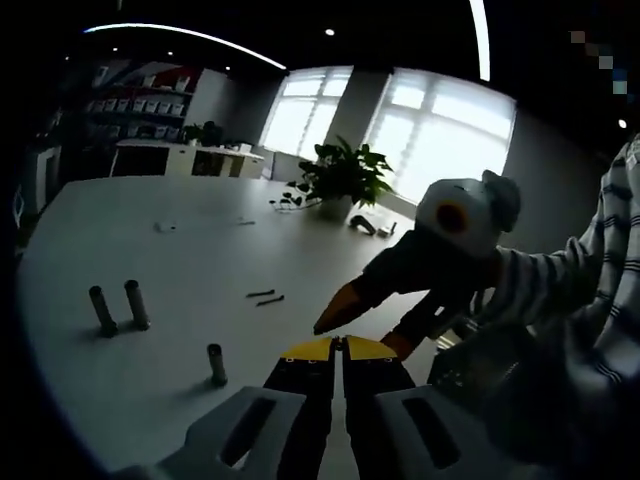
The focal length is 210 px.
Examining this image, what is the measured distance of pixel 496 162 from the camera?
1727mm

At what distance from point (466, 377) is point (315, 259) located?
423mm

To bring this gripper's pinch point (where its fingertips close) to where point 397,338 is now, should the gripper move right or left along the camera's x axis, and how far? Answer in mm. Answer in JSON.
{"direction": "right", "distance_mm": 44}

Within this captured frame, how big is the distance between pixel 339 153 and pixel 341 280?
0.58 metres

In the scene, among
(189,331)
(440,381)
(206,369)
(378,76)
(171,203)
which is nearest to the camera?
(206,369)

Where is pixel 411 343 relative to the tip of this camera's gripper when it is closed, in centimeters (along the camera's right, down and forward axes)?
(5.6, 1.8, 2.6)

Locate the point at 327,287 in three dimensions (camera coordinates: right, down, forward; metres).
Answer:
(-0.014, 0.089, 0.427)

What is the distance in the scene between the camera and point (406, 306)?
1.507 ft

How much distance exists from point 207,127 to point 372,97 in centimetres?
274.9

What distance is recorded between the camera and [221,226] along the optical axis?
1.634ft

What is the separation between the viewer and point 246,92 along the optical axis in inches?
151.89

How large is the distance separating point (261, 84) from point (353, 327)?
17.240ft

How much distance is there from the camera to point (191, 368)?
6.53 inches

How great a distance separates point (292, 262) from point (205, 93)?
5.29 meters

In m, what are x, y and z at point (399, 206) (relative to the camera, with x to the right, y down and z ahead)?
(0.777, -0.446, 2.407)

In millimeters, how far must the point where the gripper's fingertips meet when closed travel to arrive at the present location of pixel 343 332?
221

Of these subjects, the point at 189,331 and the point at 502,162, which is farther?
the point at 502,162

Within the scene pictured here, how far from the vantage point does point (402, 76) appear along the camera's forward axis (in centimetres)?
211.0

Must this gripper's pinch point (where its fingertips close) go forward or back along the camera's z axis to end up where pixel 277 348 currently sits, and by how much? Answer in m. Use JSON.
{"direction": "forward", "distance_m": 0.133}

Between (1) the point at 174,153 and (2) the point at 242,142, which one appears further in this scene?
(2) the point at 242,142

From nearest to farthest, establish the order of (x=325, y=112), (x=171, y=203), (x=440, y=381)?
(x=440, y=381) → (x=171, y=203) → (x=325, y=112)

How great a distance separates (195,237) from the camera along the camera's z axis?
405 millimetres

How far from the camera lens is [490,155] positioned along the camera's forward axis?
1751 mm

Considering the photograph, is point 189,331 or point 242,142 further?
point 242,142

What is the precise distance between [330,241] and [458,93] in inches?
104.93

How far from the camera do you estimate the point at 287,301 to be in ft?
1.14

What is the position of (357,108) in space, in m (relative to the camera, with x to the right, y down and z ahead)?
(0.320, -1.870, 2.471)
